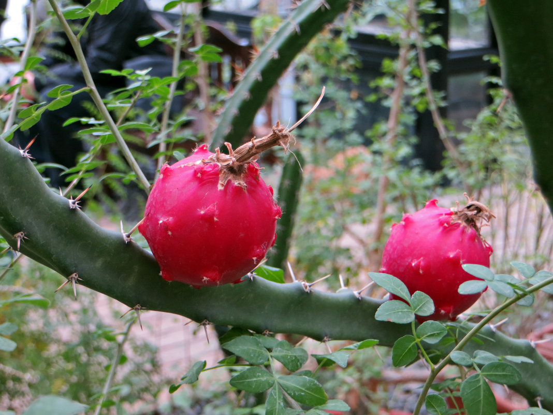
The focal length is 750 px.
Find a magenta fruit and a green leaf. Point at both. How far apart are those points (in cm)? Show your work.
Magenta fruit: pixel (210, 217), depth ≈ 28.9 cm
Green leaf: pixel (303, 389), depth ≈ 30.1 cm
Gap across the image ≈ 7.9 cm
Depth gap = 30.1 - 28.9 = 1.2 cm
Total distance = sqrt(gap across the image^2 + depth gap^2) = sqrt(7.9^2 + 1.2^2) = 8.0 cm
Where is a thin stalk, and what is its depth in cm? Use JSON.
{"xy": [172, 89], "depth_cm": 43.0}
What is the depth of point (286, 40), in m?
0.565
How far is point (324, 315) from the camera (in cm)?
36.6
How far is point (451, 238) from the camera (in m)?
0.342
